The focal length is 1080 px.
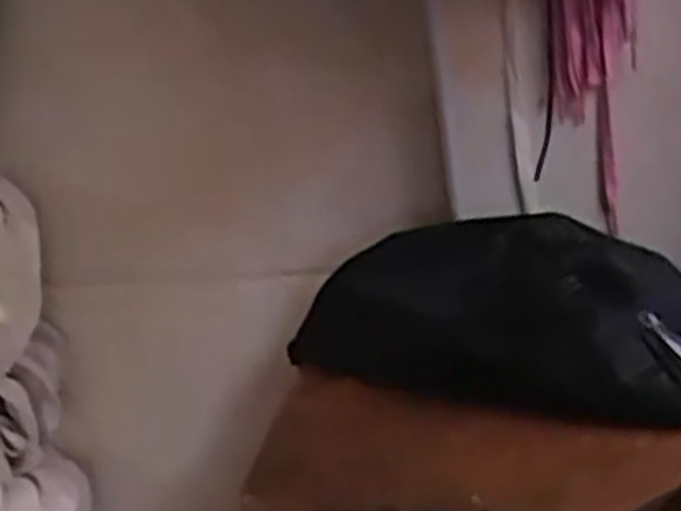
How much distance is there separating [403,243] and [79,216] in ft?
1.37

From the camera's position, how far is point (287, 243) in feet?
3.69

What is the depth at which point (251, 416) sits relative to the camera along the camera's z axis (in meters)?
1.03

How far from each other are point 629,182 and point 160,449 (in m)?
0.55

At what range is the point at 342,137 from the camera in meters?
1.01

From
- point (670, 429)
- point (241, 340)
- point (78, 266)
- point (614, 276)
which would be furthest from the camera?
point (78, 266)

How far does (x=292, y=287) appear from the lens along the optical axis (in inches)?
36.20

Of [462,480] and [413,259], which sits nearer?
[462,480]

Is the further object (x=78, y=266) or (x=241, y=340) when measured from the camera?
(x=78, y=266)

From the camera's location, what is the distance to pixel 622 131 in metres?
0.70

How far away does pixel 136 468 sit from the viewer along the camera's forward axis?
1.06 meters

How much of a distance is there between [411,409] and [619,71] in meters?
0.25

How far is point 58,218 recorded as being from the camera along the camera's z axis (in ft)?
3.37

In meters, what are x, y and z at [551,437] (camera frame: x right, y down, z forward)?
(0.123, 0.106, 0.623)

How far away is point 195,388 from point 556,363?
447mm

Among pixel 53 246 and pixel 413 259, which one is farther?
pixel 53 246

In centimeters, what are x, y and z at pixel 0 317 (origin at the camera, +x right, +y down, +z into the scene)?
(-24.5, 4.5, 79.9)

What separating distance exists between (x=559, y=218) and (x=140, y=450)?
1.679 feet

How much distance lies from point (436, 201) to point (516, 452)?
60.1 centimetres

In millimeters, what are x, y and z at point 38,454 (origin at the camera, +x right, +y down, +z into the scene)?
(-255, 168, 934)

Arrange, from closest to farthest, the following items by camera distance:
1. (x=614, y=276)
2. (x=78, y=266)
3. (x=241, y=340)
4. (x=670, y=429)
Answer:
(x=670, y=429)
(x=614, y=276)
(x=241, y=340)
(x=78, y=266)

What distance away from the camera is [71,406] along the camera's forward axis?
1056mm

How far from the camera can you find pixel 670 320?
62.8cm
